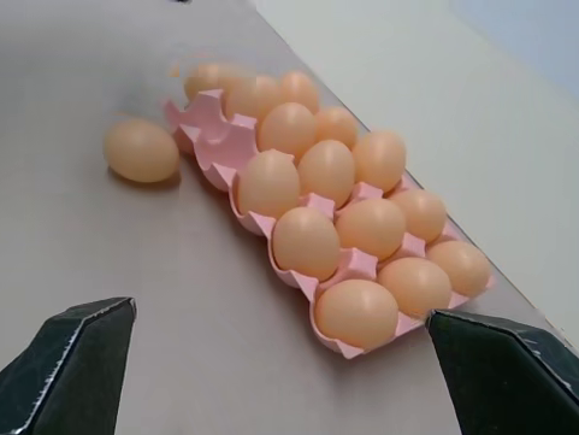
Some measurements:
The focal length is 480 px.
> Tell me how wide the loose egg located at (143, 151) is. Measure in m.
0.048 m
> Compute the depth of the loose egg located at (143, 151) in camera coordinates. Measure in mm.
293 mm
